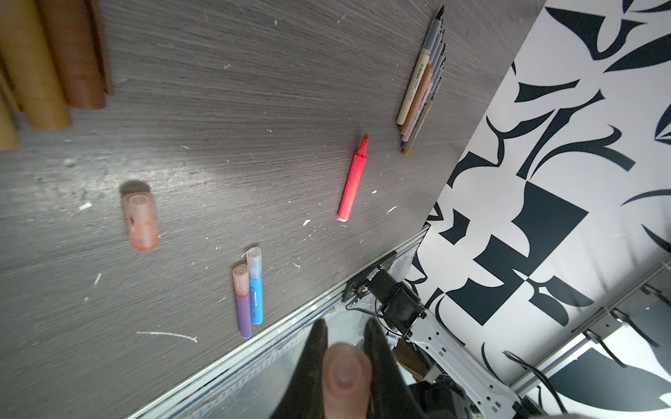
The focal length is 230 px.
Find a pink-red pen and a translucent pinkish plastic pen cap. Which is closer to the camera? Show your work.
Pink-red pen: at (360, 157), depth ~ 27.6 cm
Translucent pinkish plastic pen cap: at (138, 203), depth ~ 14.8 cm
Compare the depths: 14.8 < 27.6
Closer to the camera: translucent pinkish plastic pen cap
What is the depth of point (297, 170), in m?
0.236
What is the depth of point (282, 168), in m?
0.222
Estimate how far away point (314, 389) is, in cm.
6.1
